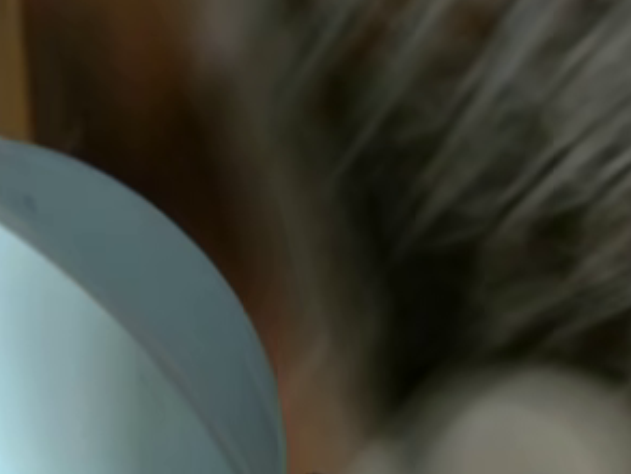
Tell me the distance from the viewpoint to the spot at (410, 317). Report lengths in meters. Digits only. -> 0.312
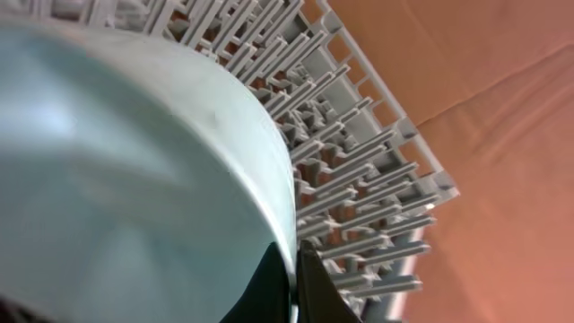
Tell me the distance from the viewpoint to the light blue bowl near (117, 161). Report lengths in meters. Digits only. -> 0.135
